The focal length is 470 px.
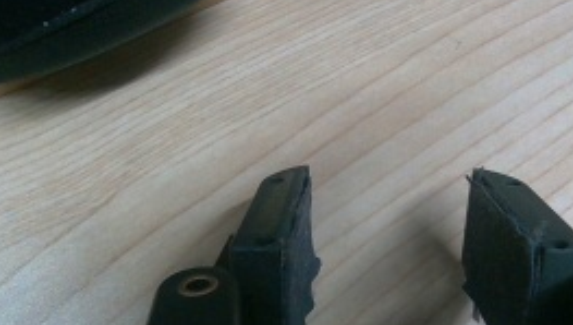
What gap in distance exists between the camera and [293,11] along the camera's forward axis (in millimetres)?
145

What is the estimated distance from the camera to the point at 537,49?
134mm

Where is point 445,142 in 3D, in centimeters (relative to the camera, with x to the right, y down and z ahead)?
(4.2, -0.5, 12.1)

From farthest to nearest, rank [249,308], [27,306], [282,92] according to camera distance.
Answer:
[282,92] → [27,306] → [249,308]

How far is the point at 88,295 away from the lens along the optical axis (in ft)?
0.353

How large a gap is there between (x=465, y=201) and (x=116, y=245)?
8.3 centimetres

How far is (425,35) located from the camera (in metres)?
0.138

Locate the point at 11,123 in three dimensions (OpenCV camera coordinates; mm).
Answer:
(-69, -10, 131)

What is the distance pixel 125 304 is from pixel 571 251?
0.089 metres

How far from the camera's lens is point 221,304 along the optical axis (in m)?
0.066

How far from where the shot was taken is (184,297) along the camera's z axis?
68 millimetres

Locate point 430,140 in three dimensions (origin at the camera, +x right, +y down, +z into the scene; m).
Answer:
(0.038, -0.006, 0.121)

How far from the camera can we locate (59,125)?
0.130 metres

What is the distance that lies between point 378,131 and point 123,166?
65mm

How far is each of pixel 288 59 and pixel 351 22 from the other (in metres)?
0.023

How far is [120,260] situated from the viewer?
11.1 cm

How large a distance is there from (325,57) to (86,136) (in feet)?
0.218

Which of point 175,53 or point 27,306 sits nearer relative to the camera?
point 27,306

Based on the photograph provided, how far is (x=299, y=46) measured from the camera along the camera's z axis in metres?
0.139

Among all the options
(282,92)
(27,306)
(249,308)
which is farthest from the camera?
(282,92)

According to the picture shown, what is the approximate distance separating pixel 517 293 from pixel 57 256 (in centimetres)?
9.8

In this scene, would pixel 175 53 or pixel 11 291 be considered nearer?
pixel 11 291
